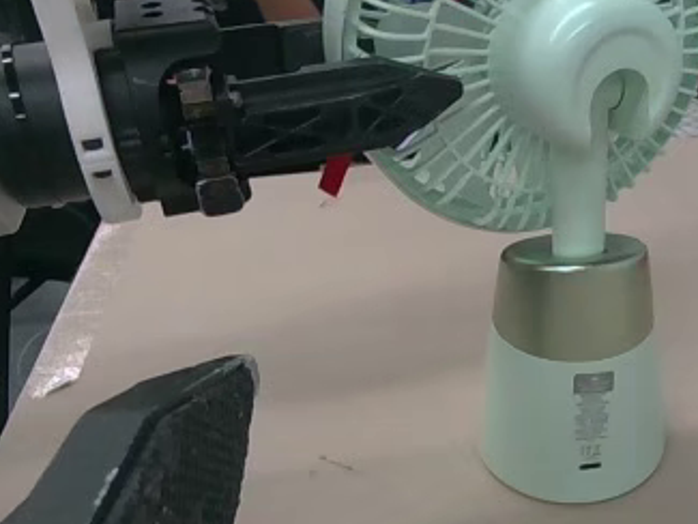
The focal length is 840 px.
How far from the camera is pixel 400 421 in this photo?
1.258 ft

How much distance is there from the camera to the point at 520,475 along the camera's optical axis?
0.33 m

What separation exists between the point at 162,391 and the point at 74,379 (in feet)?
1.26

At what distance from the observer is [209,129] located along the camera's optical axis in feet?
0.82

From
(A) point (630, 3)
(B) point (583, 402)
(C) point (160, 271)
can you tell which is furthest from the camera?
(C) point (160, 271)

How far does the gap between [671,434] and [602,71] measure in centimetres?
17.6

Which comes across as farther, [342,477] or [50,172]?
[342,477]

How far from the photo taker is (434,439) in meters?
0.37

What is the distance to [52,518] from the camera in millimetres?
66

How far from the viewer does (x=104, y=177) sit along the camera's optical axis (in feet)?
0.84

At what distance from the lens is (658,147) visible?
1.000 ft

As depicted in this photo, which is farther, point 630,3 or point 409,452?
point 409,452

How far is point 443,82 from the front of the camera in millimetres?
269

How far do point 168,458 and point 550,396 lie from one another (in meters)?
0.25

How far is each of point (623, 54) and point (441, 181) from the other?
74 millimetres

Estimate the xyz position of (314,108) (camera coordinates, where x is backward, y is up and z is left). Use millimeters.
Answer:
(-257, 45, 10)

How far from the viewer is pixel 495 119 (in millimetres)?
285

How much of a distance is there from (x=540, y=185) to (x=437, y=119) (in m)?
0.05

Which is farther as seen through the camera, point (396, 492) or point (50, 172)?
point (396, 492)

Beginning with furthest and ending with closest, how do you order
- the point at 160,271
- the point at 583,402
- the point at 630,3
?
the point at 160,271 > the point at 583,402 > the point at 630,3

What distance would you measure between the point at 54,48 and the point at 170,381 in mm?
181

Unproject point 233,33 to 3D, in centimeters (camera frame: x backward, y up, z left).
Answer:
(-28.0, 7.2, 3.6)

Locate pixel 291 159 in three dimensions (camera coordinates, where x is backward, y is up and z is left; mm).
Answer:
(-263, 31, 17)
